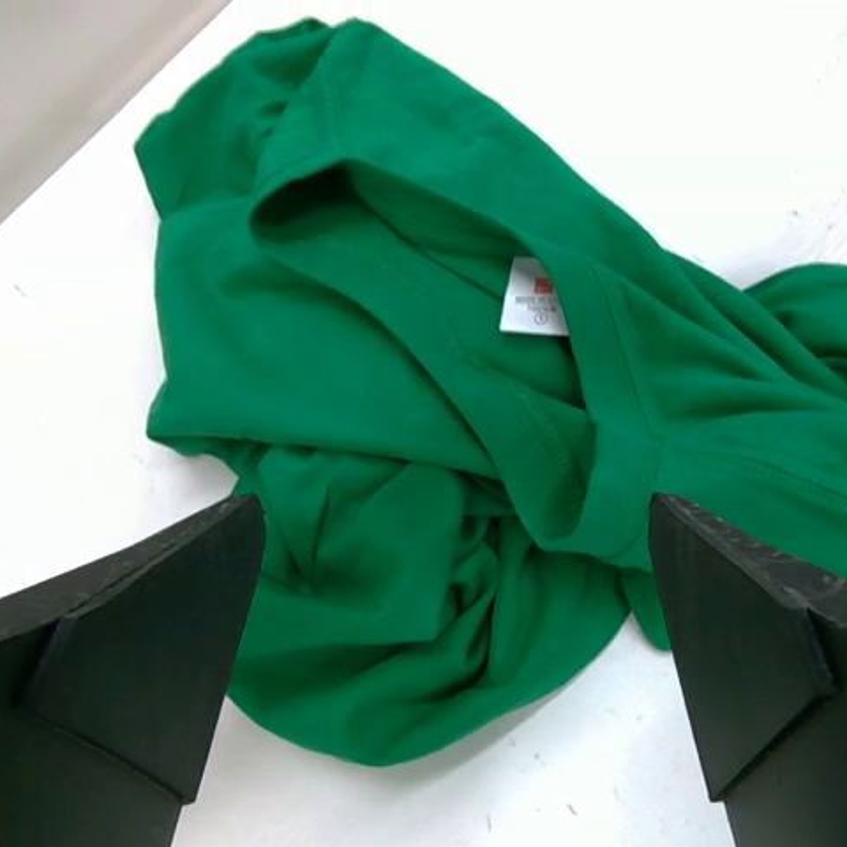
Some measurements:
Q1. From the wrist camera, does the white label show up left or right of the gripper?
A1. right

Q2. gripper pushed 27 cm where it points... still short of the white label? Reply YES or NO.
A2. NO

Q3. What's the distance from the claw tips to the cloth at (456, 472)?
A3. 11.0 cm

